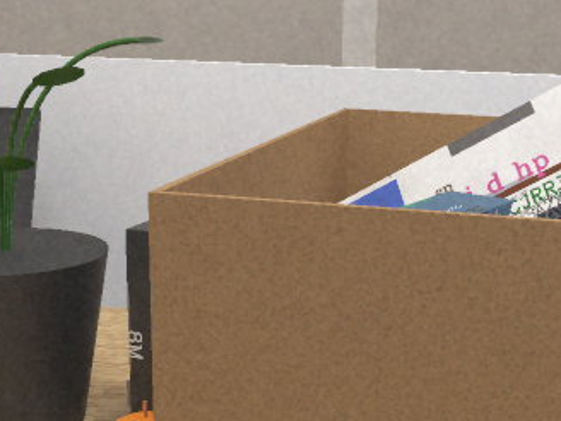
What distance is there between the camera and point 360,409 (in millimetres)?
438

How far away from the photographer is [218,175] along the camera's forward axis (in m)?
0.519

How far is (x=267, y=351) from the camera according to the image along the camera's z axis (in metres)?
0.445

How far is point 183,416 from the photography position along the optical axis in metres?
0.462

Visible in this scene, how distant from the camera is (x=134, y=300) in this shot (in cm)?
64.1
